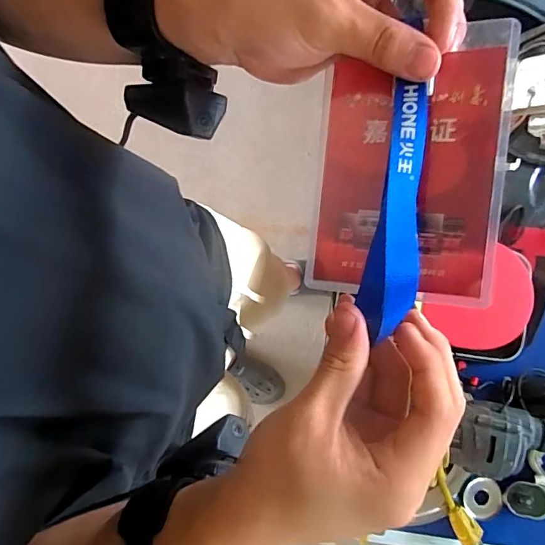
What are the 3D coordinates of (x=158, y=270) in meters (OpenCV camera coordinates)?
(-0.084, -0.001, 0.354)

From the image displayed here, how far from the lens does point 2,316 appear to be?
23.4 cm

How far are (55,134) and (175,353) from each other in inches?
7.15

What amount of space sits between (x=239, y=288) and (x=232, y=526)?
1.395 feet

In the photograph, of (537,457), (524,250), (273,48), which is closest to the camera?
(273,48)

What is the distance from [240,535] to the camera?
20.6 cm

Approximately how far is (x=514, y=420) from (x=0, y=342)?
532 millimetres

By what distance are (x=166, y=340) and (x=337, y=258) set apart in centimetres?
17.6

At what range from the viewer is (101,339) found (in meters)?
0.300

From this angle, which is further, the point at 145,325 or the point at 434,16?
the point at 145,325

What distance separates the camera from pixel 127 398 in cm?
33.0

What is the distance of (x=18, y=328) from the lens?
0.242 meters

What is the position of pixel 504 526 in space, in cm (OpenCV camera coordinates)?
(30.5, 33.5, 56.8)

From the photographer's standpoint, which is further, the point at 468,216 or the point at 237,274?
the point at 237,274

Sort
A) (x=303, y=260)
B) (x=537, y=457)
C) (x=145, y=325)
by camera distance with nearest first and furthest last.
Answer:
(x=145, y=325), (x=537, y=457), (x=303, y=260)

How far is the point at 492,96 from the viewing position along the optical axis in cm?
21.2

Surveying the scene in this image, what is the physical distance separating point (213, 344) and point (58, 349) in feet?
0.627

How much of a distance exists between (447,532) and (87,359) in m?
0.520

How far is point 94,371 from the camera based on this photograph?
296 millimetres

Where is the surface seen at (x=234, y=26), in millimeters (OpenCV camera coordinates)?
(-18, -123, 233)

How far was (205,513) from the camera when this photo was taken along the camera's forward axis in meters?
0.226

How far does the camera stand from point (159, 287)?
34.9 cm

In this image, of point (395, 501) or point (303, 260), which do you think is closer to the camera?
point (395, 501)
